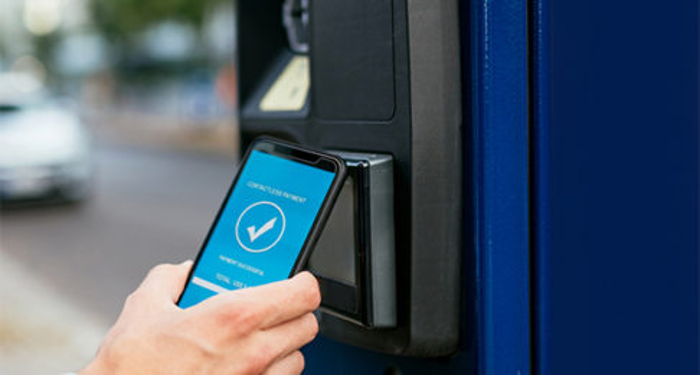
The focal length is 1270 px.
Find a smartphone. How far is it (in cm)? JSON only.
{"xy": [265, 219], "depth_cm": 94.1}
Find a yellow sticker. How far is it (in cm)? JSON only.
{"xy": [288, 88], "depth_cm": 115.7}
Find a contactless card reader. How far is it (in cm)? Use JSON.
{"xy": [360, 245], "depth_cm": 95.2}
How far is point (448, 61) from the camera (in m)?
0.92
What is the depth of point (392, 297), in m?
0.96
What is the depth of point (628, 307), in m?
0.96
